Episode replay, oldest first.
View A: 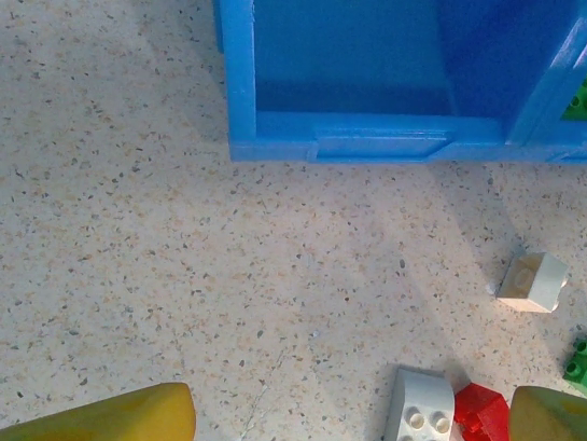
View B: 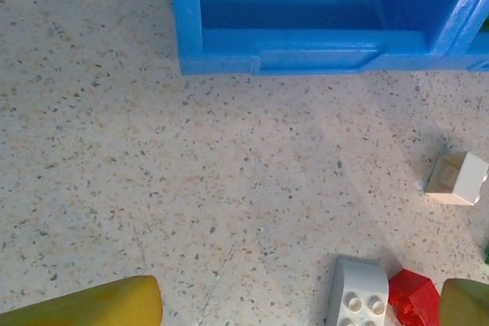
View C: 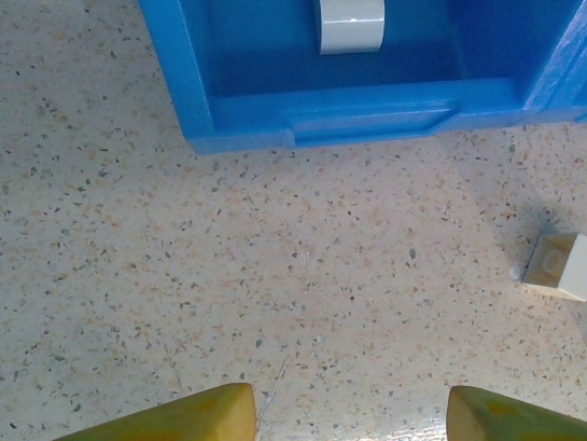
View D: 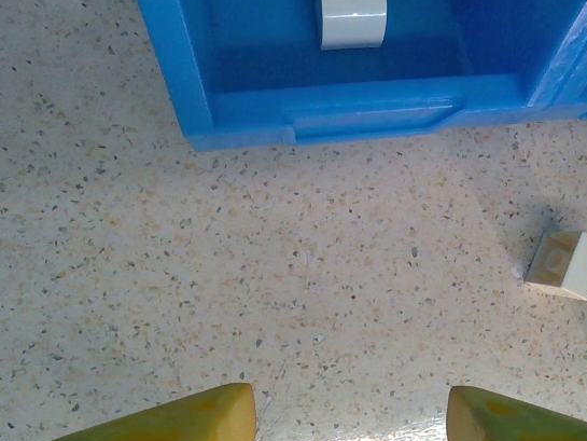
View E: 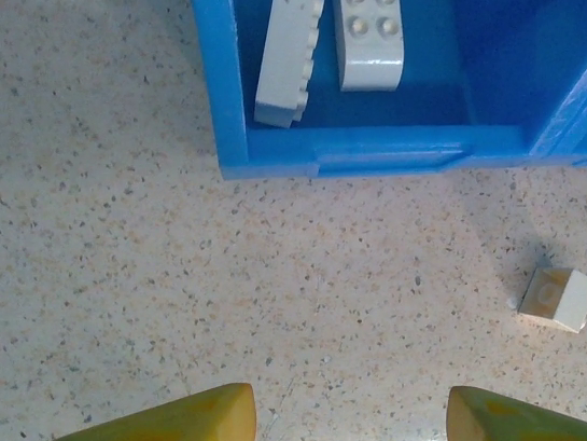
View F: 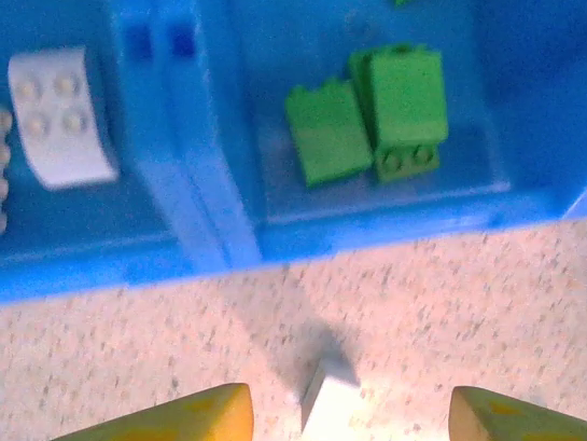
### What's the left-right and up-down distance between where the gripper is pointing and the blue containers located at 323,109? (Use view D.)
0.011 m left and 0.049 m up should do it.

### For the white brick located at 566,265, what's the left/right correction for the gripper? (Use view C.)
Just about 0.110 m right.

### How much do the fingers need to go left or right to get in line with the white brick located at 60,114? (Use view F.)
Probably 0.131 m left.

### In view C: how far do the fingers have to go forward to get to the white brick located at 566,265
0.122 m or so.

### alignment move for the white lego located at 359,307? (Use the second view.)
Shift it 0.037 m right and 0.111 m down.

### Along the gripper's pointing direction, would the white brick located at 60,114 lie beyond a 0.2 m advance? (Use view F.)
no

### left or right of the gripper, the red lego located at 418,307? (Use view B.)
Going by the photo, right.

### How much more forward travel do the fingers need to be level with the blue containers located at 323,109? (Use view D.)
About 0.105 m along the axis.

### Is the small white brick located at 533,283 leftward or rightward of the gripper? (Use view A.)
Hmm, right.

